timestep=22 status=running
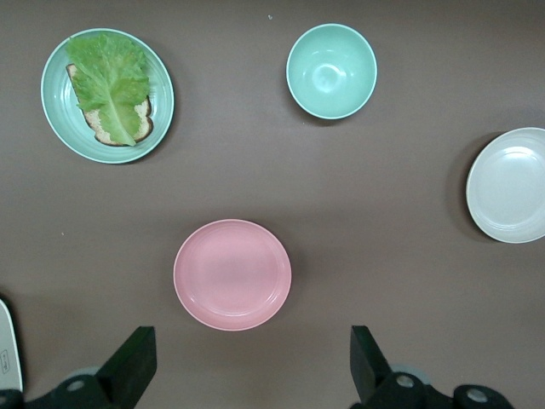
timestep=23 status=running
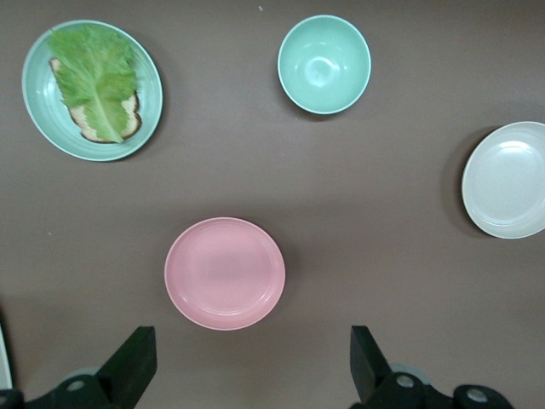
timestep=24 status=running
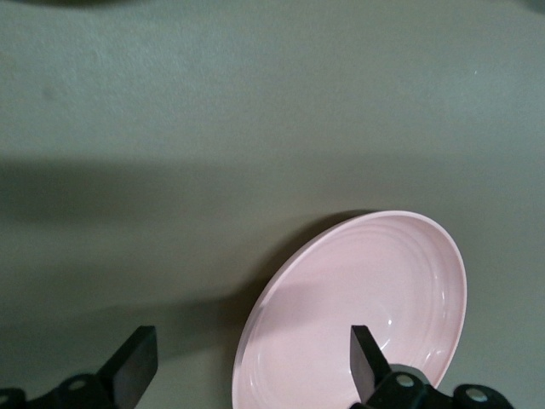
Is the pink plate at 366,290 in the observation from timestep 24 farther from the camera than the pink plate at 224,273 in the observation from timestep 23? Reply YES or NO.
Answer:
NO
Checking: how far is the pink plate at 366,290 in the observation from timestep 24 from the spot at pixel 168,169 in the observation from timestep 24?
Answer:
6.5 inches
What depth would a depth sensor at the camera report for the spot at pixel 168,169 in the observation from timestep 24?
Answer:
6.6 inches
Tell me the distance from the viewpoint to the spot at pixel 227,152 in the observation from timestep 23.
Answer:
21.0 inches
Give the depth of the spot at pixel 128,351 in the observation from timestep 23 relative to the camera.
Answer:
4.9 inches
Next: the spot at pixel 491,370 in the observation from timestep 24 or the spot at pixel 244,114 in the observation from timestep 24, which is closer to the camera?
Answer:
the spot at pixel 244,114 in the observation from timestep 24
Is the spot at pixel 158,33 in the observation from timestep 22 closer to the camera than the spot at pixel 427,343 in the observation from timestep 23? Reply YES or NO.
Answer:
YES
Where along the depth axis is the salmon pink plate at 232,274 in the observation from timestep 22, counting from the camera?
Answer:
22.8 inches
